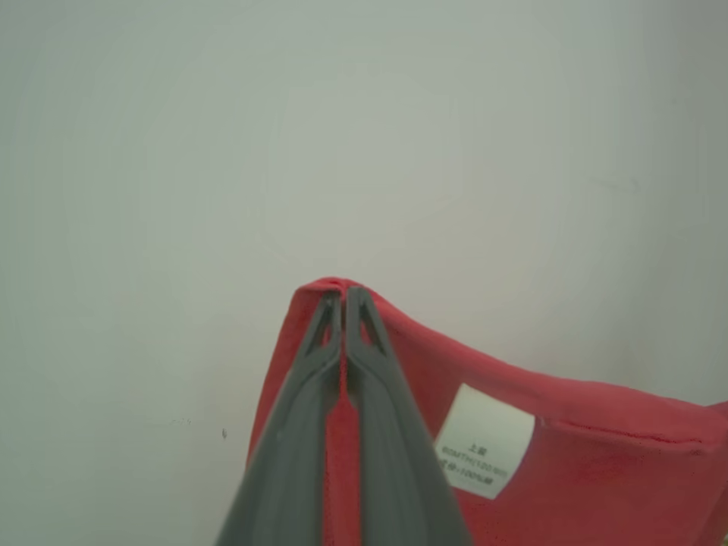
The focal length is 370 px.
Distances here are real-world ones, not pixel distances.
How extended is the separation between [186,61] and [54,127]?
0.332 ft

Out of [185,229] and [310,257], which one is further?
[310,257]

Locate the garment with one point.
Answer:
(580, 463)

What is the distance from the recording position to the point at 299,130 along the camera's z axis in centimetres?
29.8

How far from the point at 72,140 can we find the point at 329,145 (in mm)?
187

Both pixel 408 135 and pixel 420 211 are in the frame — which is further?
pixel 420 211

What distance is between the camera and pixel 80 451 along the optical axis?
0.845 feet

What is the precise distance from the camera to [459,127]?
0.370 meters

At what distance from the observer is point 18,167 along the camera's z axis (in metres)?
0.222

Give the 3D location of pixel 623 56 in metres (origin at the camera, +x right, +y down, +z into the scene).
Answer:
(0.310, -0.259, 0.455)

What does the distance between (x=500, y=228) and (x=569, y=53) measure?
0.685 ft

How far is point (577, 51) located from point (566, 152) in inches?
4.41

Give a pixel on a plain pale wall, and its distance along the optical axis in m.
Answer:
(155, 190), 0.262 m

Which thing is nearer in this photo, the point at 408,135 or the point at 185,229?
the point at 185,229

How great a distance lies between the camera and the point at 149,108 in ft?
0.831

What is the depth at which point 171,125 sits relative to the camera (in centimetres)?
26.0

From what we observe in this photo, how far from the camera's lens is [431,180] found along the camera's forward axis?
375 mm

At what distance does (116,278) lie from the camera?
0.256 metres

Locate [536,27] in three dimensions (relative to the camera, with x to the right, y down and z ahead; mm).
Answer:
(184, -263, 408)
